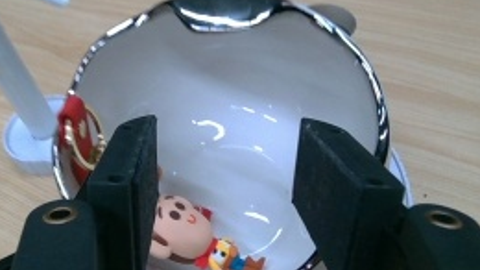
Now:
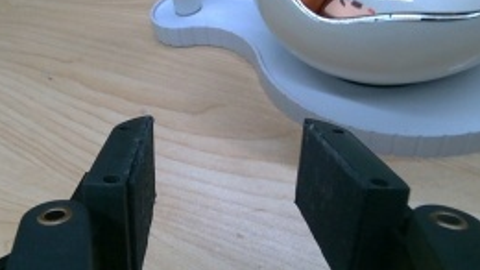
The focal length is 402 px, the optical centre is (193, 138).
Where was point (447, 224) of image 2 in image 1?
on the gripper
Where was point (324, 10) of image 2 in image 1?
hidden
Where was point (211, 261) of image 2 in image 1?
out of view
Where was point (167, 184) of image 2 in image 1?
out of view
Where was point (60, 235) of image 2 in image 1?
on the gripper
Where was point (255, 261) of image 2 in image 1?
out of view
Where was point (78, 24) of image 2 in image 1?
out of view
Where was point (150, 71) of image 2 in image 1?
out of view
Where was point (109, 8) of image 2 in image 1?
out of view
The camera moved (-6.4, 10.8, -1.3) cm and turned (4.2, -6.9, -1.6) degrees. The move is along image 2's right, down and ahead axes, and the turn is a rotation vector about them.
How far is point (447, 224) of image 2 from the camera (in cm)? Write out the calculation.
Same point in image 1: it moves with the camera, so can't triangulate
Depth by eye ≈ 7.0 cm
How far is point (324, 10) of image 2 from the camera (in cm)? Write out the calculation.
Same point in image 1: hidden, so can't triangulate
Depth by eye ≈ 18.6 cm
